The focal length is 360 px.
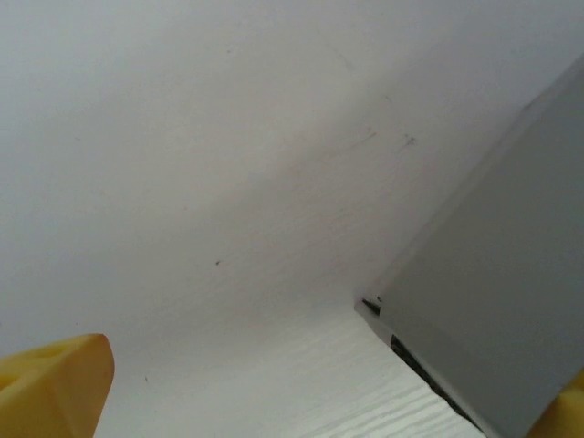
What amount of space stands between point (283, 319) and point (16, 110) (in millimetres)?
210

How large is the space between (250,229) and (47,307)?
0.126m

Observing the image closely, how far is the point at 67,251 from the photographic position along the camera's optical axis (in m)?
0.208

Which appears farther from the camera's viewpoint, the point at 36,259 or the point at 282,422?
the point at 36,259

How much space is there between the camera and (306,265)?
19.6 cm

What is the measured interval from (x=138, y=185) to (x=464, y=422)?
0.218 metres

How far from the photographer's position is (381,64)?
20.8cm

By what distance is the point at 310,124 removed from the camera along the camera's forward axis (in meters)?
0.207

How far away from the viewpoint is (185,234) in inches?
8.03

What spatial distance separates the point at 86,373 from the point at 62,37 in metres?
0.233

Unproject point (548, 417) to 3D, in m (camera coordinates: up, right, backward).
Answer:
(-0.038, 0.049, -0.067)

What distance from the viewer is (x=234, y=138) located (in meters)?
0.209

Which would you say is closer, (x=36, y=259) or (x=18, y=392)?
(x=18, y=392)

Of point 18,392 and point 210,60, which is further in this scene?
point 210,60

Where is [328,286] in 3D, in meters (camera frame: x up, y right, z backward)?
(-0.036, 0.021, -0.194)

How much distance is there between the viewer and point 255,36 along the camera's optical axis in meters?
0.217

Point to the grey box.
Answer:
(493,292)

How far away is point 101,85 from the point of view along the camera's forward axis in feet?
0.724
